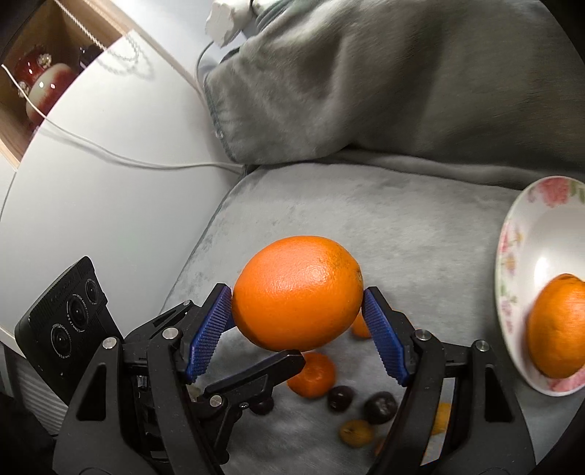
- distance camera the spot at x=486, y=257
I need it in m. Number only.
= 0.137
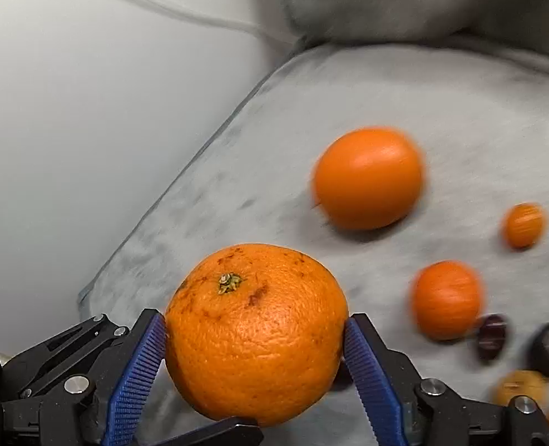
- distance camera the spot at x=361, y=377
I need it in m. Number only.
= 0.096
